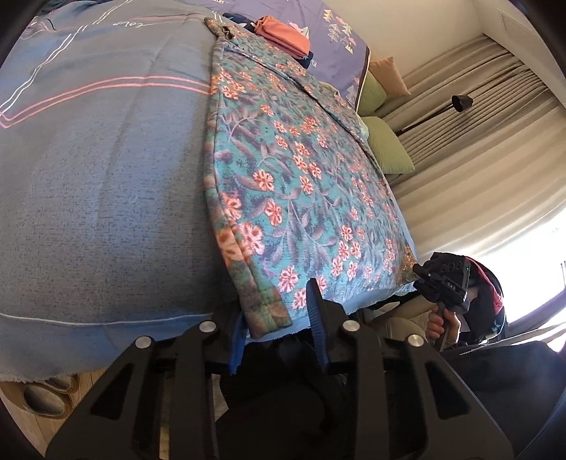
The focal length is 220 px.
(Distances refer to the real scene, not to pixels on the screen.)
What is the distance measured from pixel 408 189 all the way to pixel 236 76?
1537 millimetres

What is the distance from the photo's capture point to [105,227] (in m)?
0.081

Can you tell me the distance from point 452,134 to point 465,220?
614 millimetres

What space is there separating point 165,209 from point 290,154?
5.02 inches

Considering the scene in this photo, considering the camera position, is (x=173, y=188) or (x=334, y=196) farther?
(x=334, y=196)

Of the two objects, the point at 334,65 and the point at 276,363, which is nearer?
the point at 276,363

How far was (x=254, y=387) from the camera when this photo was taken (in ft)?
0.629

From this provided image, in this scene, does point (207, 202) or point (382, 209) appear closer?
point (207, 202)

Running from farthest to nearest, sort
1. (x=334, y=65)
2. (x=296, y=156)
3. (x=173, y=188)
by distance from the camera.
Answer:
(x=334, y=65) > (x=296, y=156) > (x=173, y=188)

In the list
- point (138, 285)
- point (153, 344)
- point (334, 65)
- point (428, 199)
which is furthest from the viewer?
point (428, 199)

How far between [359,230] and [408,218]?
54.94 inches

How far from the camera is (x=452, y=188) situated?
1.119m

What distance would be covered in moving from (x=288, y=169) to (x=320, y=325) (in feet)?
0.442

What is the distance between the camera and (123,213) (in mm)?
89

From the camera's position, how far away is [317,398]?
17.6cm

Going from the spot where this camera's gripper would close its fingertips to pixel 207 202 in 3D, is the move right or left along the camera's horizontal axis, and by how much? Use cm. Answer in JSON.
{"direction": "left", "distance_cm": 4.2}

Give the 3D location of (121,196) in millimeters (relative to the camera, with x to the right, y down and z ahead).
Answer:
(-82, -18, 90)

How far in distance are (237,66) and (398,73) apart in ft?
5.582

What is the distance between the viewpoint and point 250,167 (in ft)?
0.484

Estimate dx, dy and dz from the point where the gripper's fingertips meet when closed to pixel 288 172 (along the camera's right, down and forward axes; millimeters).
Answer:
(8, -83, 48)

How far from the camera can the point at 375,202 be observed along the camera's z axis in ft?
1.060

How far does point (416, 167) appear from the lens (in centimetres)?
130.0

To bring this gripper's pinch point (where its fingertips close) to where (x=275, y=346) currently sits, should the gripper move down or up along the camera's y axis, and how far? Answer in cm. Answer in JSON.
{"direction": "down", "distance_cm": 10.8}

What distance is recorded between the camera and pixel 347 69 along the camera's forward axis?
1.077 metres

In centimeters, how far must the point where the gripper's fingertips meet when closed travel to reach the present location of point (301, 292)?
3.5

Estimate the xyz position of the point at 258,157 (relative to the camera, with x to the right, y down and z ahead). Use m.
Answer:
(-0.016, -0.055, 0.158)

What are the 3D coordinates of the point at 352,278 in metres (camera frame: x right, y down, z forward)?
(0.075, 0.050, 0.213)
